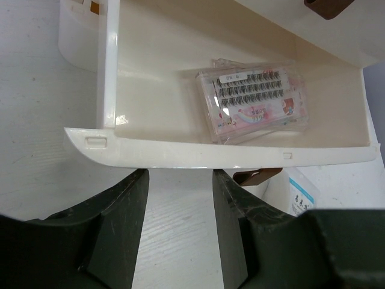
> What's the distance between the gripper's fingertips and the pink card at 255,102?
0.117 m
